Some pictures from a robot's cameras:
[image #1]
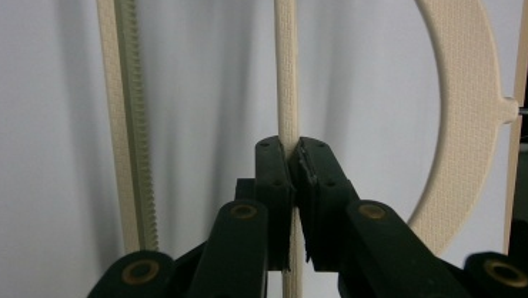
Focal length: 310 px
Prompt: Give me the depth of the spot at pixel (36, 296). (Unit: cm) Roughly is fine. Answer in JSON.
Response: {"result_cm": 11}

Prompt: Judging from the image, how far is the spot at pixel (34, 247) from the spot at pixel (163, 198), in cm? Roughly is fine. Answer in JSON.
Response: {"result_cm": 5}

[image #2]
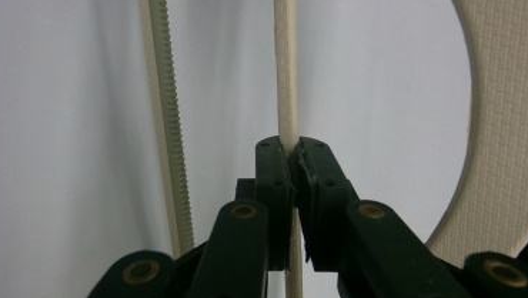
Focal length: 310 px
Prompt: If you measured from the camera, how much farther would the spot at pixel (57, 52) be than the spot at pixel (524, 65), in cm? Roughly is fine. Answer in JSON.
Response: {"result_cm": 4}

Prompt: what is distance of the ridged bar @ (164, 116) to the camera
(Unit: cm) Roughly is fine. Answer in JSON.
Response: {"result_cm": 14}

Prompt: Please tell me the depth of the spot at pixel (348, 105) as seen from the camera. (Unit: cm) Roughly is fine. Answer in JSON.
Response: {"result_cm": 23}

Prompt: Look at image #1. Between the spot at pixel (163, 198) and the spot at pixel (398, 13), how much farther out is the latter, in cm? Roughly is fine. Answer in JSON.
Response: {"result_cm": 8}

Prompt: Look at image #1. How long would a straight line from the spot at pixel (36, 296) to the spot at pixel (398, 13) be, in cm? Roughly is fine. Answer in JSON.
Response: {"result_cm": 25}

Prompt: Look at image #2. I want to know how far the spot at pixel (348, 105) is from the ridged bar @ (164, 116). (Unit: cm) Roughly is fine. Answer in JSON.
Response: {"result_cm": 14}

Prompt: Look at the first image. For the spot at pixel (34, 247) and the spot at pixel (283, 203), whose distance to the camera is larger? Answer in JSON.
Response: {"result": "spot at pixel (34, 247)"}

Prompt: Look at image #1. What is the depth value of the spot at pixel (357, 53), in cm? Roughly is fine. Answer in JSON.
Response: {"result_cm": 19}

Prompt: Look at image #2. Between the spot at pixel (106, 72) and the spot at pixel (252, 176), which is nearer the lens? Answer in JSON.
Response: {"result": "spot at pixel (106, 72)"}

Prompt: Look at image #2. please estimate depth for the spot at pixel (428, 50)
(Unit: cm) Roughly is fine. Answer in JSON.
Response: {"result_cm": 29}

